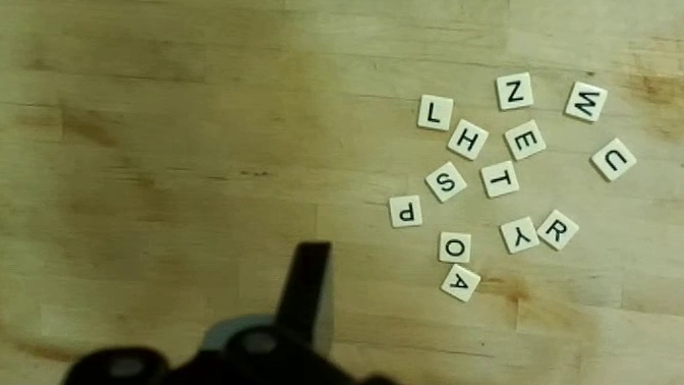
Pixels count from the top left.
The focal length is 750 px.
If I'm looking through this camera, how far away is the table at (139,29)? Roughly is fine.
Maybe 0.47 m.
depth check: the spot at pixel (210,14) beyond the spot at pixel (38,372)? Answer yes or no.
No.
Estimate how far from the lens the spot at pixel (36,279) is. Roughly is fine.
Close to 0.54 m.
How much distance separates the camera from the spot at pixel (98,34)? Roughly is fine.
The camera is 0.48 m from the spot at pixel (98,34).
Give the 3D distance separating the table at (139,29) and the spot at pixel (36,279). Roughly is fine.
The distance is about 0.19 m.
how far is the spot at pixel (98,34) from the spot at pixel (38,372) in real life
Roughly is fine.
About 0.25 m, straight-line.
How far back from the lens is the spot at pixel (46,213)? Roughly is fine.
The depth is 0.52 m.
